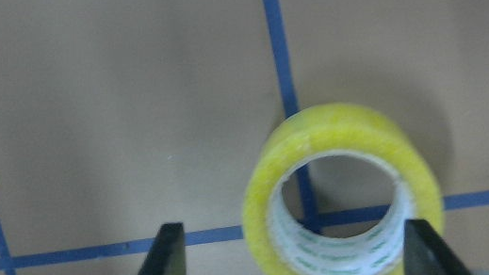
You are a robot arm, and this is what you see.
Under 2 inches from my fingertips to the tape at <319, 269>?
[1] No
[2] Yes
1
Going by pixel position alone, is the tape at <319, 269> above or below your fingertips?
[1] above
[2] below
2
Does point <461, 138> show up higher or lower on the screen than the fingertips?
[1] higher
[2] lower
1
